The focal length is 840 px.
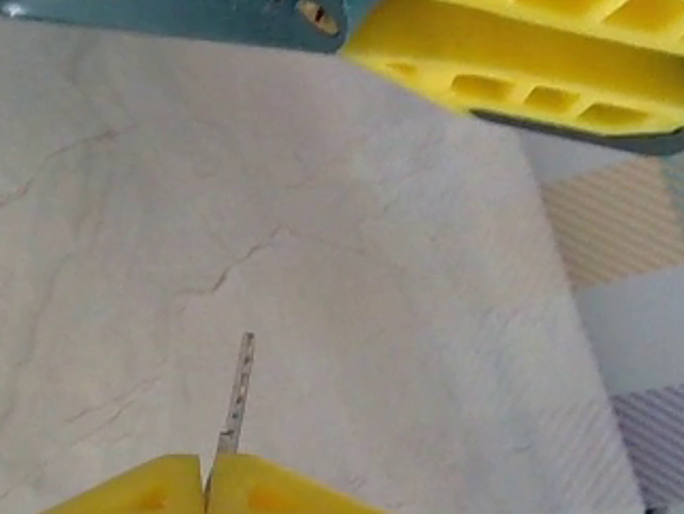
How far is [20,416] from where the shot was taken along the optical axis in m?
0.159

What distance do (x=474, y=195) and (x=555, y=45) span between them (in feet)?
1.168

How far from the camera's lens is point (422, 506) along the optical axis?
12.43 inches

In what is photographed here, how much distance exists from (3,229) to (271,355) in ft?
0.337

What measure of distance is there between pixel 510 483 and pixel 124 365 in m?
0.260

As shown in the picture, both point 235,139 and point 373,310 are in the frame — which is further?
point 373,310

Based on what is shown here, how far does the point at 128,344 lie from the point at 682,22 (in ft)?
0.438

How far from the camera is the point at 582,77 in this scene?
14.0 cm

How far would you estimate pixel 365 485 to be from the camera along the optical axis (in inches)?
11.02

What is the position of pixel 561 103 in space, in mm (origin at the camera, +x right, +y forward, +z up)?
(37, 151, 27)

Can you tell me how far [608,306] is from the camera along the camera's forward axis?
0.710 m

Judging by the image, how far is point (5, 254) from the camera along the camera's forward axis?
6.52 inches

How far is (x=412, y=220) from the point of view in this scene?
39.0 cm

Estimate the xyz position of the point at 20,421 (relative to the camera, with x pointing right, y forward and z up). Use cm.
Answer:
(-6.3, 15.9, -3.2)

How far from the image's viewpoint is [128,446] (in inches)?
7.30

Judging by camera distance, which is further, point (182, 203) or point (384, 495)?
point (384, 495)

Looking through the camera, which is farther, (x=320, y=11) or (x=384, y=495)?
(x=384, y=495)

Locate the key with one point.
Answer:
(237, 395)
